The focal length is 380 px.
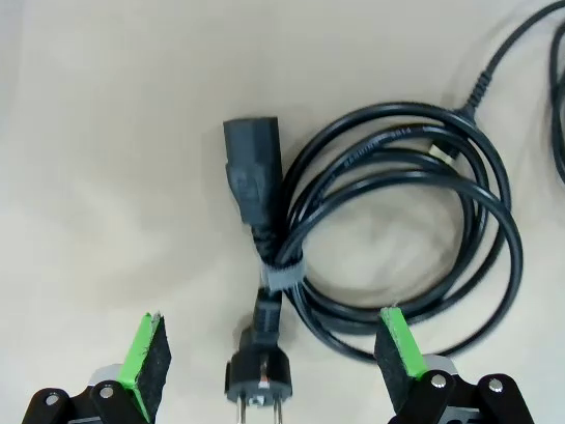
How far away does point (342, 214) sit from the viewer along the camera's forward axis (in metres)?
0.19

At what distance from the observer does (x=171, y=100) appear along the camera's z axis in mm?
157

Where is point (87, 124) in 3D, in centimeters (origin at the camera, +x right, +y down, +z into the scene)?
(-9.0, -4.1, 15.5)

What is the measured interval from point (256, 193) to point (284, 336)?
96mm

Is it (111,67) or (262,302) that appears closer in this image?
(111,67)

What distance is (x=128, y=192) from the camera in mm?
169

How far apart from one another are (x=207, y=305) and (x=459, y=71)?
179 mm

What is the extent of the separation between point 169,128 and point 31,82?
7.5 centimetres

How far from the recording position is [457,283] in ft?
0.69

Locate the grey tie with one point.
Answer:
(281, 276)

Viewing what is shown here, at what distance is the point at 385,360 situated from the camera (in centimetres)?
12.5

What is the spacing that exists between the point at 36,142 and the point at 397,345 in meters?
0.18

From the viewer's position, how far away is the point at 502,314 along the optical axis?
16.2cm

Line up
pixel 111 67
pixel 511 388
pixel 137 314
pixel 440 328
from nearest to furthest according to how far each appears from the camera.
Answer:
pixel 511 388, pixel 111 67, pixel 137 314, pixel 440 328

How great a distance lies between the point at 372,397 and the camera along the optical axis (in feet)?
0.78

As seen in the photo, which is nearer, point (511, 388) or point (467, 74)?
point (511, 388)

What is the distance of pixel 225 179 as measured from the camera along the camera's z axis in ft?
0.57

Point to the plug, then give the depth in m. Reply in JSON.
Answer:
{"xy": [261, 376], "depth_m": 0.172}

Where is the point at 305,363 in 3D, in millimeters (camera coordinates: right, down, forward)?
(14, 93, 218)
